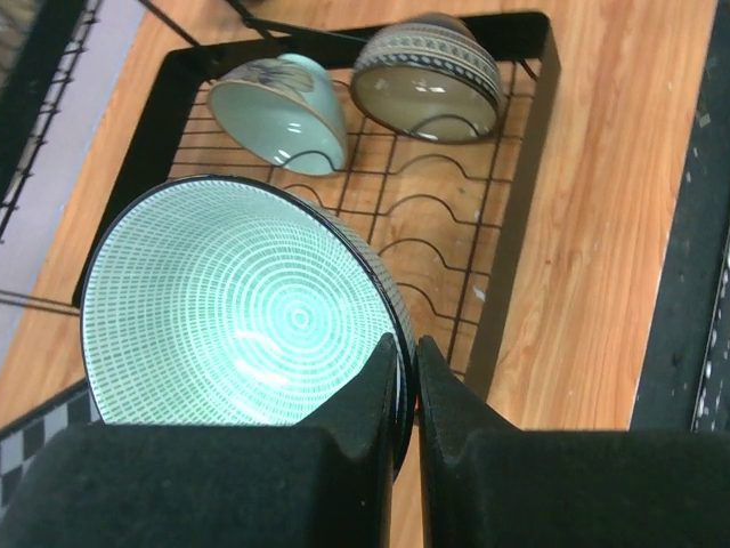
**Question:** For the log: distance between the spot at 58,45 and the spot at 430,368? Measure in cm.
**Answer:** 27.3 cm

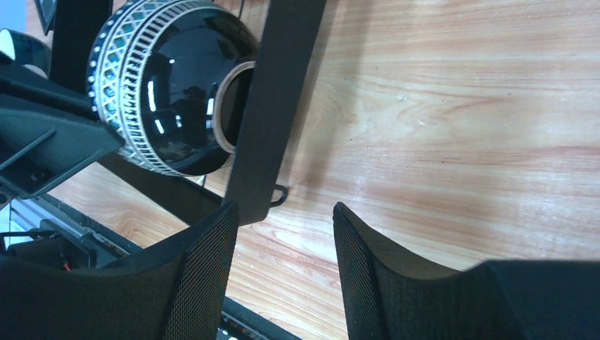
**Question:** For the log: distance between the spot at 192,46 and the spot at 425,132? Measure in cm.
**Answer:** 13.8 cm

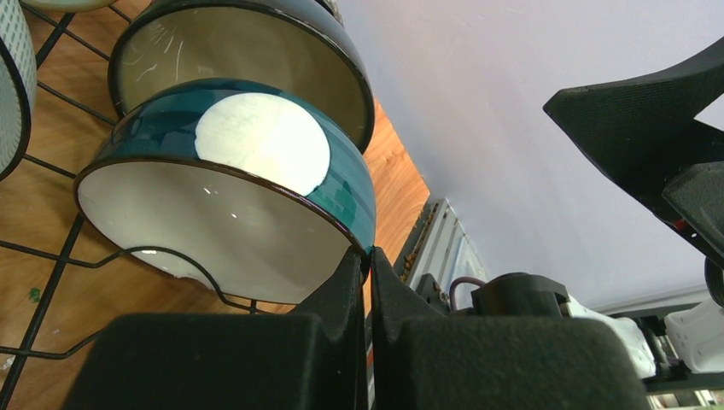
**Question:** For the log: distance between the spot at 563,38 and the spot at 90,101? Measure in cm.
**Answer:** 53.0 cm

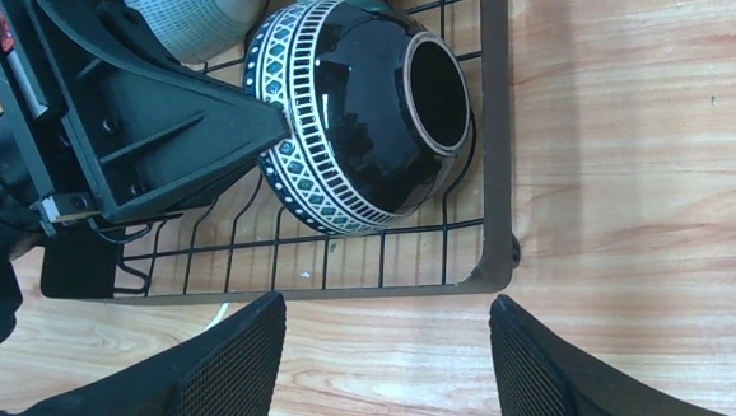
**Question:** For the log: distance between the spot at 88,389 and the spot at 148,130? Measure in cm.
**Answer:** 17.0 cm

